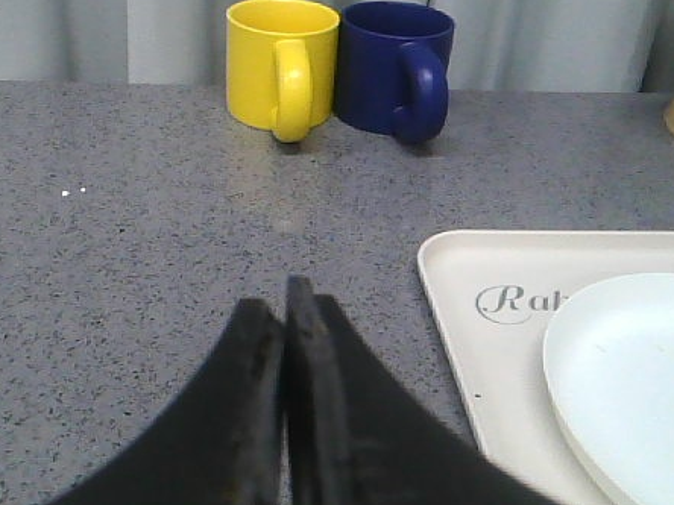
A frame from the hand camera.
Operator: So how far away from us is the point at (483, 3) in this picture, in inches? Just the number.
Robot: 25.0
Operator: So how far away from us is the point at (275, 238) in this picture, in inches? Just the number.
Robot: 18.1
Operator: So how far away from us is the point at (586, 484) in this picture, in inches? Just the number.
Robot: 13.1
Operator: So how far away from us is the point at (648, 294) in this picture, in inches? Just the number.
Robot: 16.5
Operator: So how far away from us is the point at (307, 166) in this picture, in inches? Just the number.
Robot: 21.2
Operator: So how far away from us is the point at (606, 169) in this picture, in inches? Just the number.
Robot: 22.4
